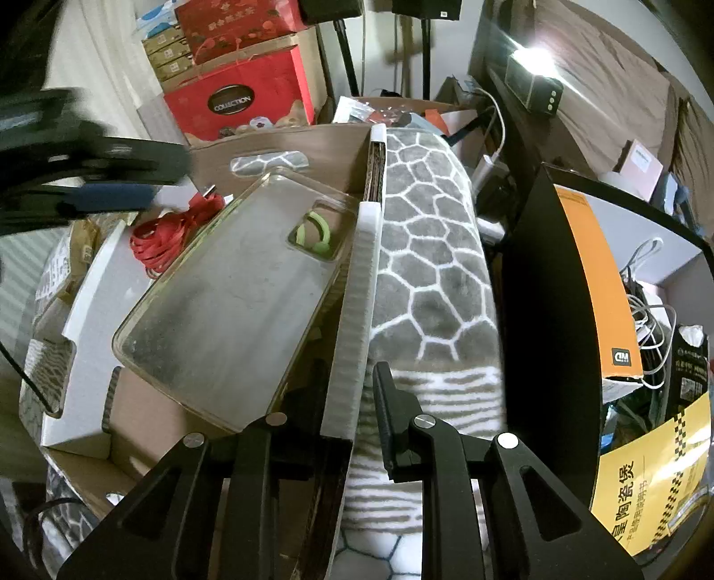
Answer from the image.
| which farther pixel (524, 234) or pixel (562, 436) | pixel (524, 234) |
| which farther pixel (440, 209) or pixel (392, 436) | pixel (440, 209) |
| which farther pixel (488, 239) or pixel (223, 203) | pixel (488, 239) |
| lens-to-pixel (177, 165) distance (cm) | 9.5 |
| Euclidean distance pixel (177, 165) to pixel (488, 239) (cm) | 43.2 |
